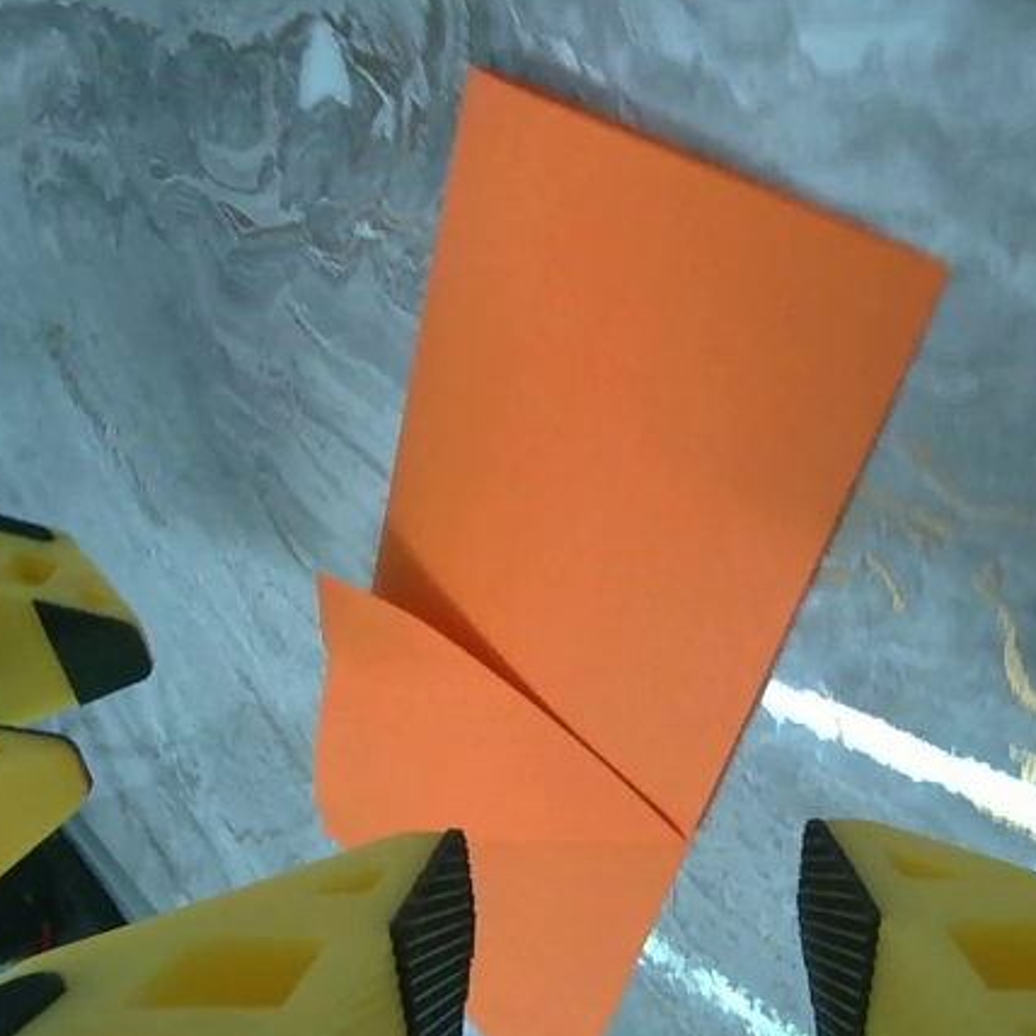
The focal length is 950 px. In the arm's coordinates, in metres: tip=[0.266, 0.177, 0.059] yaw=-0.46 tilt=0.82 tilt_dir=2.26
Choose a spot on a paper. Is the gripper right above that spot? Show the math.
Paper: pixel (647, 439)
Spot straight below the gripper: (888, 733)
Offset right in the image ≈ -0.042 m
Offset up in the image ≈ 0.040 m
Image right, in the arm's axes = (cos(yaw), sin(yaw)) = (cos(-0.46), sin(-0.46)) = (0.896, -0.444)
Image up, in the arm's axes = (-sin(yaw), cos(yaw)) = (0.444, 0.896)
Move = offset right × image right + offset up × image up = -0.042 × (0.896, -0.444) + 0.040 × (0.444, 0.896) = (-0.020, 0.054) m
New position = tip + move = (0.266, 0.177) + (-0.020, 0.054) = (0.246, 0.231) m
Distance to move = √((-0.020)² + 0.054²) = 0.058 m
Lined up (within 0.02 m)? 0.058 ≥ 0.02, so no
